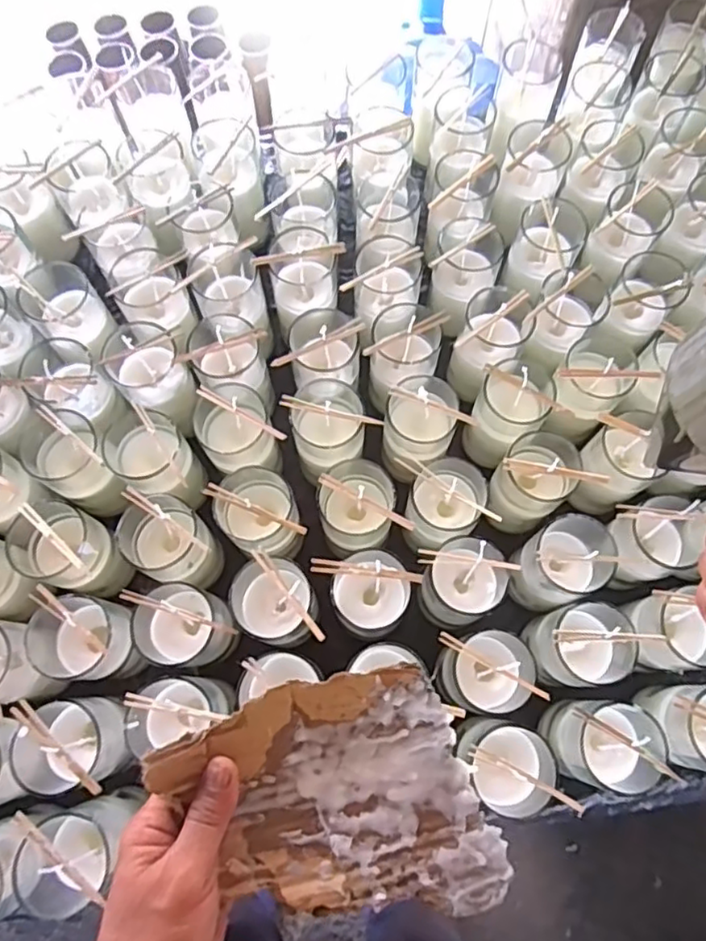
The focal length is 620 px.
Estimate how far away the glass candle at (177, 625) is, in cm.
54.4
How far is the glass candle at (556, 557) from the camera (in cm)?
56.8
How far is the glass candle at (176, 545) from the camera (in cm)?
56.4
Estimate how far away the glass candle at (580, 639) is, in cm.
54.7
